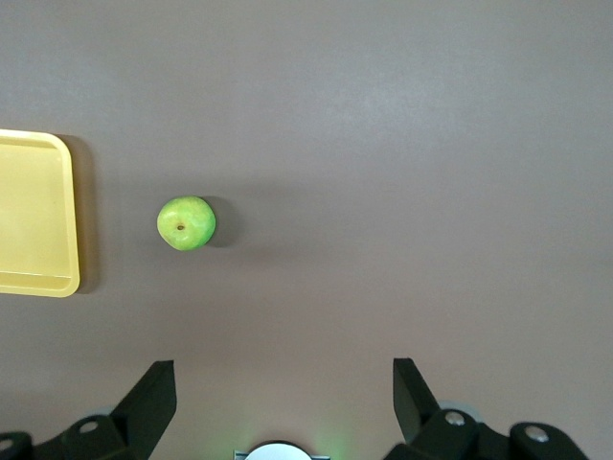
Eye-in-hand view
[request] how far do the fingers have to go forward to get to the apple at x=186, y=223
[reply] 37.1 cm
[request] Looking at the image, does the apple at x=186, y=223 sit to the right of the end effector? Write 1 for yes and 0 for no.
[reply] 0
